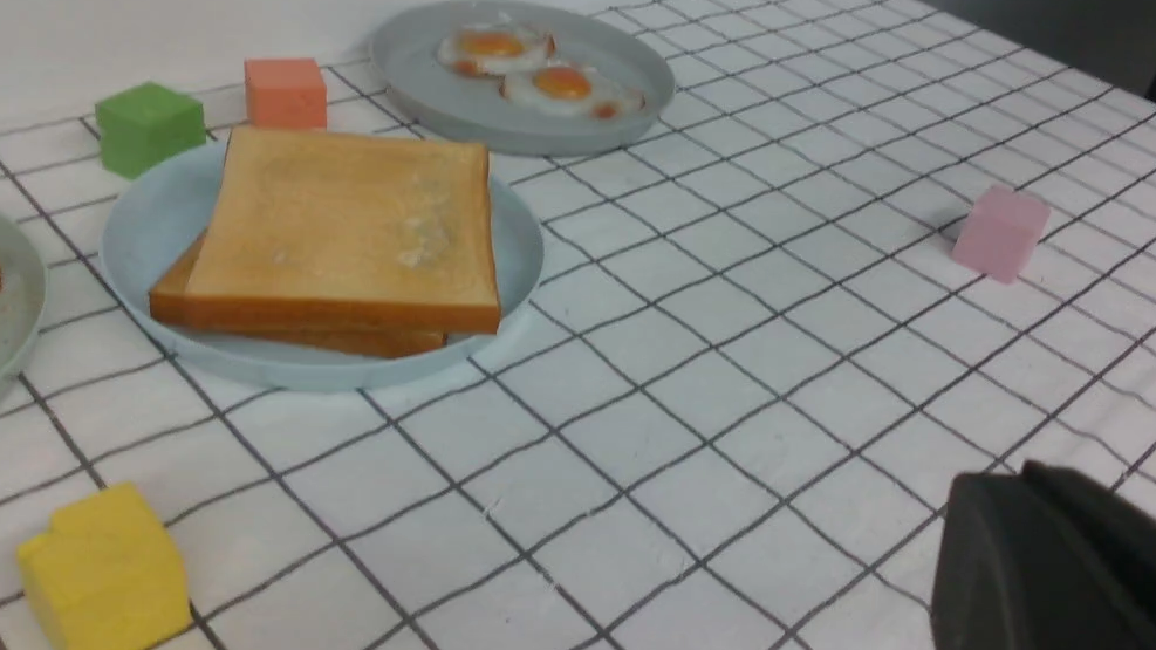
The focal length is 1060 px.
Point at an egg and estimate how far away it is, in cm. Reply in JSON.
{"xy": [492, 48], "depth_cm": 66.4}
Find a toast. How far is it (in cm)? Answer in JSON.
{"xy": [347, 241], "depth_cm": 42.3}
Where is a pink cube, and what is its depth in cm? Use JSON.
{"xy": [1003, 227], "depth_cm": 55.3}
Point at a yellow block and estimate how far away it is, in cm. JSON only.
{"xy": [102, 567], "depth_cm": 28.8}
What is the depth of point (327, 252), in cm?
41.6
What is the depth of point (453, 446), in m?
0.399
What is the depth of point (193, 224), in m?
0.484
